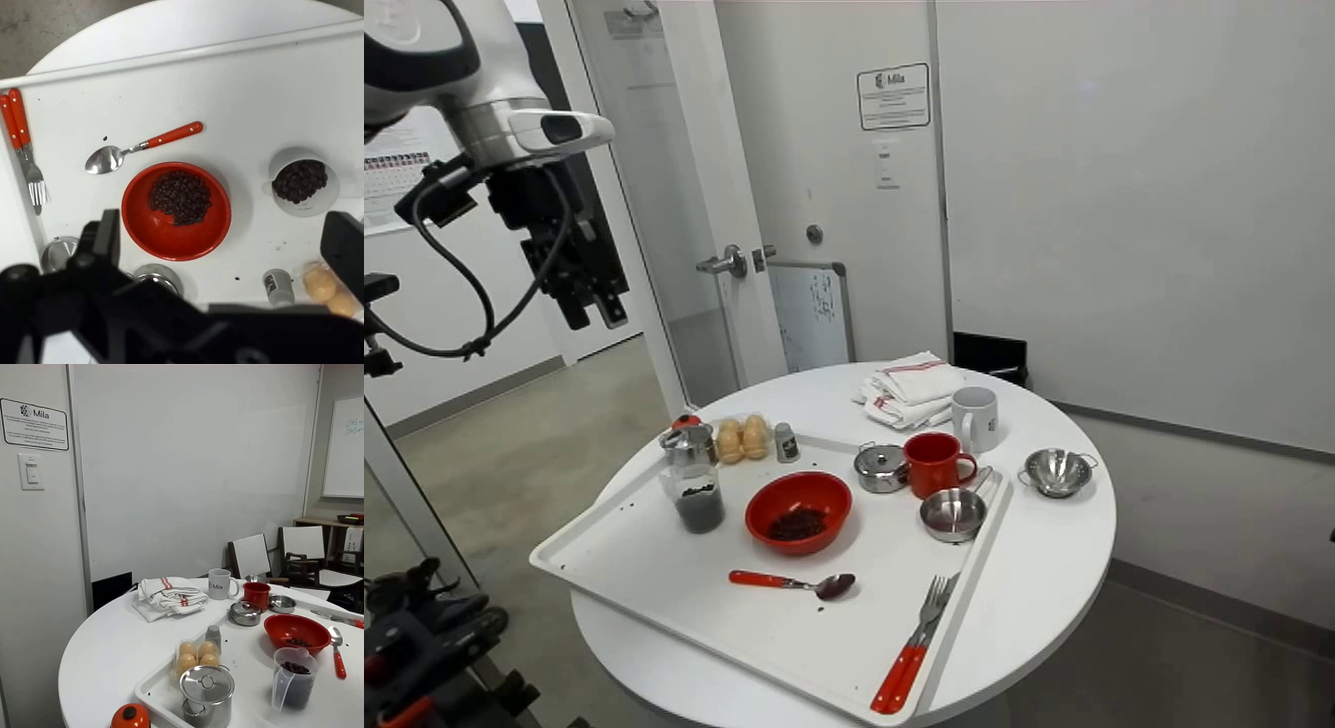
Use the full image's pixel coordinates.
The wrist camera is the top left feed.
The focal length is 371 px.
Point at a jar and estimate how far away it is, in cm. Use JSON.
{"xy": [312, 204], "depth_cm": 57.1}
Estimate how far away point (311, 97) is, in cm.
52.1
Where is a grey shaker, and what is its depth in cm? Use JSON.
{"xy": [278, 287], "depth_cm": 60.0}
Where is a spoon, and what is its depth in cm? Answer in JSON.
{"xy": [106, 160], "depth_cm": 61.6}
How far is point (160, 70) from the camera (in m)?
0.542
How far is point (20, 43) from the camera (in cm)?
140.8
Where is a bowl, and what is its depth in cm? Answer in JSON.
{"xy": [174, 244], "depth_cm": 63.1}
